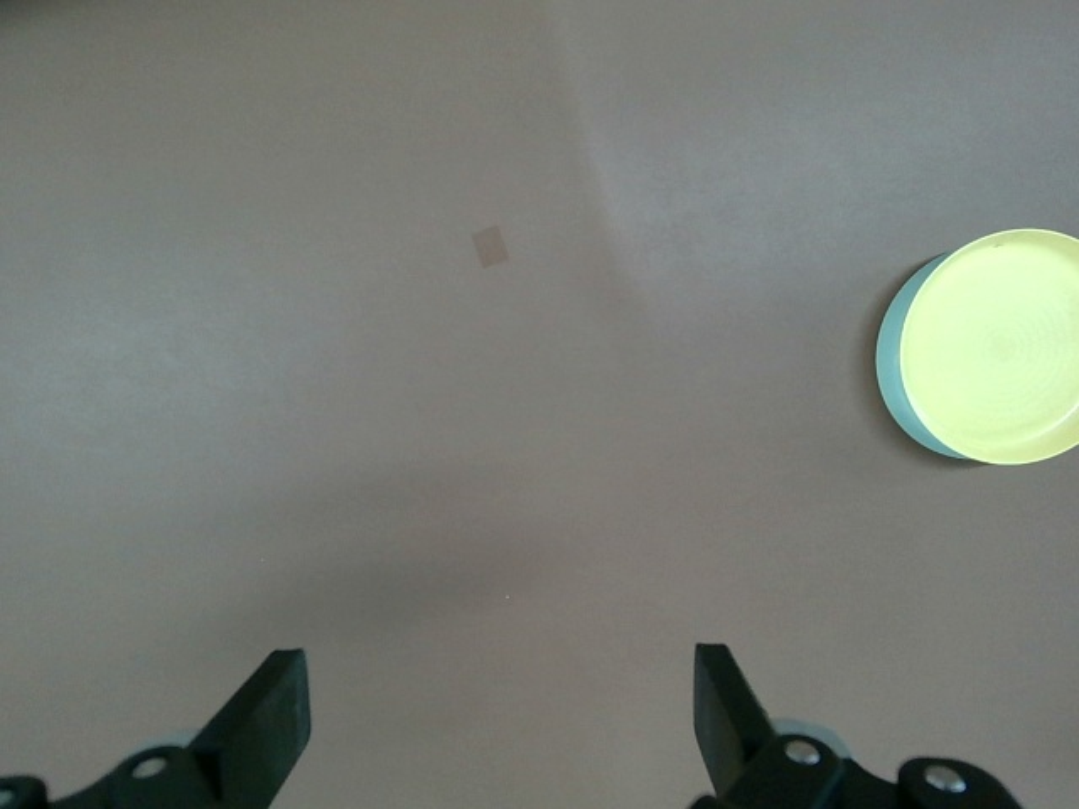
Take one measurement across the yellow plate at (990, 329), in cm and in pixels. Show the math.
Actual size ≈ 18.4 cm
Edges: (989, 236), (989, 462)
Size in pixels = 462 − 236 = 226 px
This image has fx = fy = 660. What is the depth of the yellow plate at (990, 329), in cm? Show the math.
Distance = focal length × actual size ÷ size in pixels = 660 × 18.4 ÷ 226 = 53.7 cm
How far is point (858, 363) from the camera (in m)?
0.548
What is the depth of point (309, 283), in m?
0.550
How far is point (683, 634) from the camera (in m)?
0.581
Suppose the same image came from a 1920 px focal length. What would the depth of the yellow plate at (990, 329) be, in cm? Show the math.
Distance = focal length × actual size ÷ size in pixels = 1920 × 18.4 ÷ 226 = 156.3 cm
